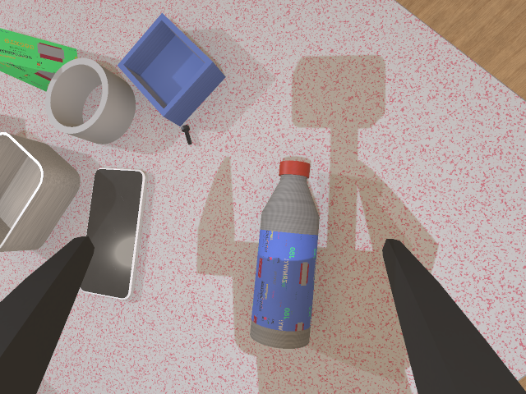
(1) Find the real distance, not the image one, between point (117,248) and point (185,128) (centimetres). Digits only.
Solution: 16.5
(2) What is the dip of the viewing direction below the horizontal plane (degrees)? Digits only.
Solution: 73
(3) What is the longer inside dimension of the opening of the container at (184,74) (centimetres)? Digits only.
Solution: 8.2
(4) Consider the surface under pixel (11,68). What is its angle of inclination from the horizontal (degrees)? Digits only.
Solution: 90
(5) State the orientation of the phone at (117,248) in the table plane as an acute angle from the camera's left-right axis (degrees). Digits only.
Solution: 84
